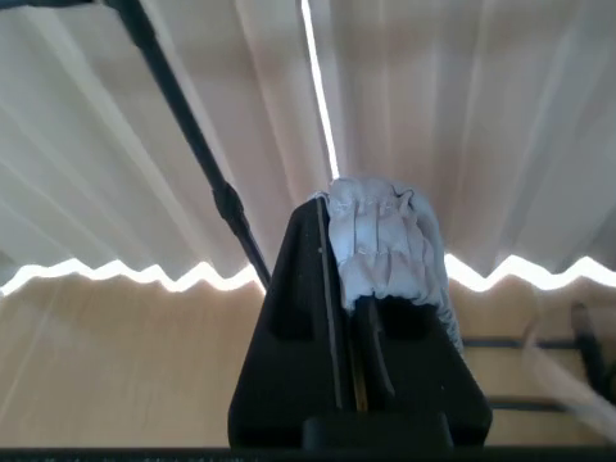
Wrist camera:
What depth does the camera see the spot at 308,26 at? Tell me briefly.
Answer: Maybe 62.7 centimetres.
how much further is the spot at 555,275 than the spot at 531,105 from the cam
Tell me briefly.
Answer: 45.4 centimetres, approximately.
Report the point-to-point distance between the spot at 555,275 and the spot at 598,76. Tell me briefly.
Answer: I get 65.8 centimetres.
What's the distance between the spot at 265,19 and the spot at 308,26? Tell me briefly.
Answer: About 6.9 centimetres, straight-line.
Is the spot at 265,19 nearer the camera than the spot at 508,358, or is it the reverse? Tell me briefly.
Answer: That would be the spot at 265,19.
